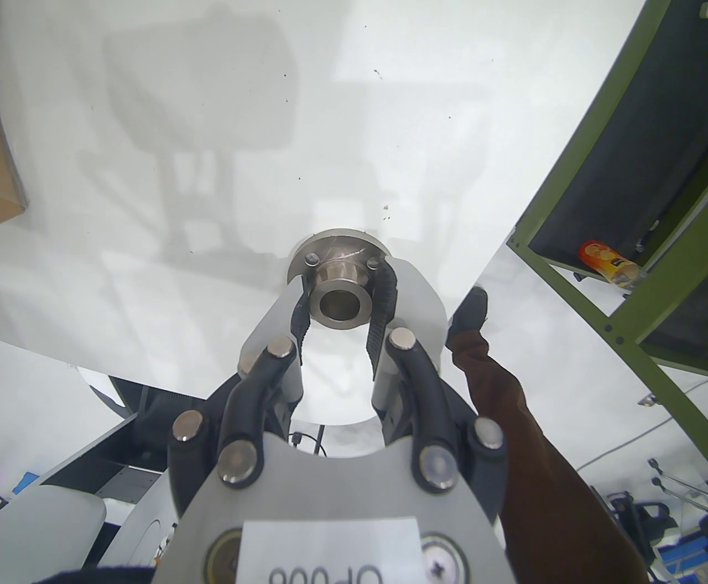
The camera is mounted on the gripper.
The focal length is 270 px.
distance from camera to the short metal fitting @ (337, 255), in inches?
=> The short metal fitting @ (337, 255) sits about 4.8 in away.
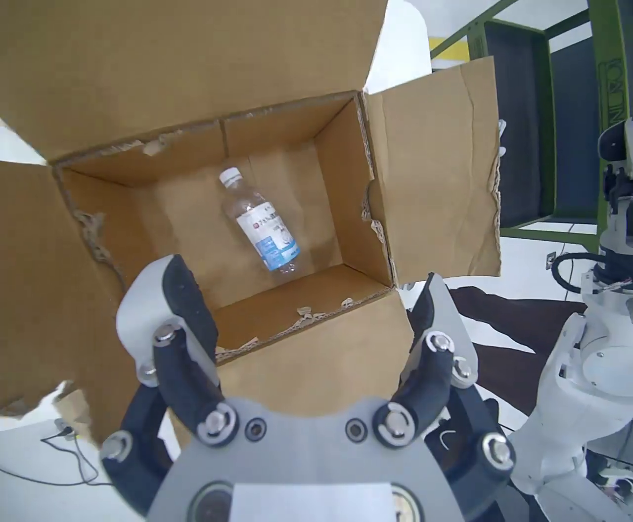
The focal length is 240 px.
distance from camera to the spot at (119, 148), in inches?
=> The spot at (119, 148) sits about 7.8 in away.
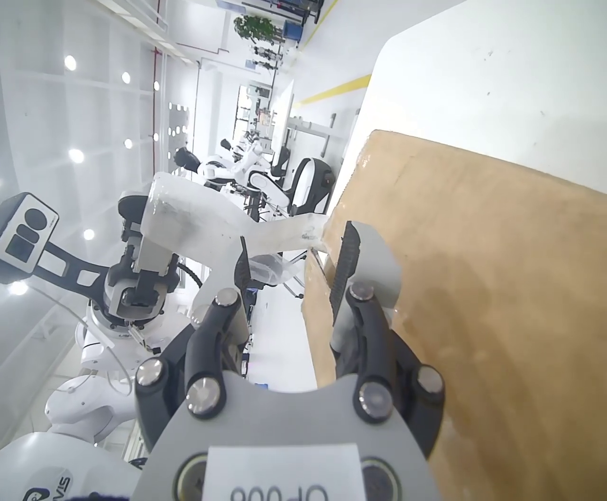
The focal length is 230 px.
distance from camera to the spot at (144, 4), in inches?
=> The spot at (144, 4) sits about 165.3 in away.
